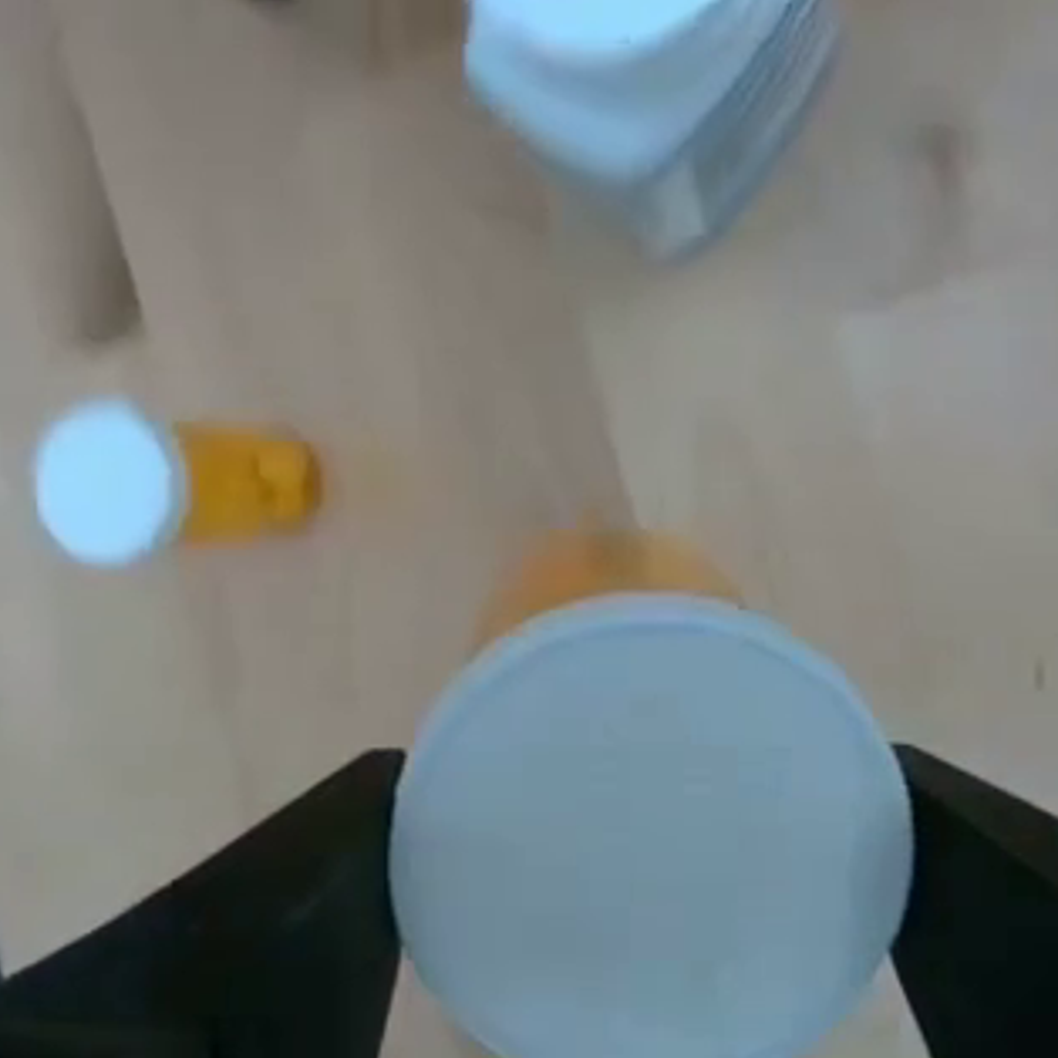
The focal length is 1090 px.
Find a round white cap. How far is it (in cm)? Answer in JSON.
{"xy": [648, 874], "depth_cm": 8.7}
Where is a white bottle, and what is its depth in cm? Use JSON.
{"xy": [648, 89], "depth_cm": 13.6}
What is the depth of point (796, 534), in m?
0.206
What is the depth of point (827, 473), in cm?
20.4
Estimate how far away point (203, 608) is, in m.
0.242
